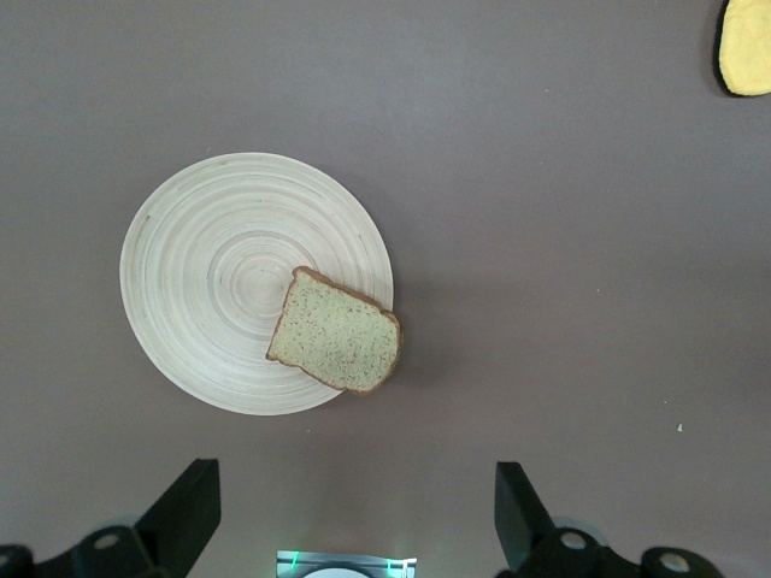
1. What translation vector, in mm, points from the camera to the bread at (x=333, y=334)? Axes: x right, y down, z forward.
(-62, 44, 517)
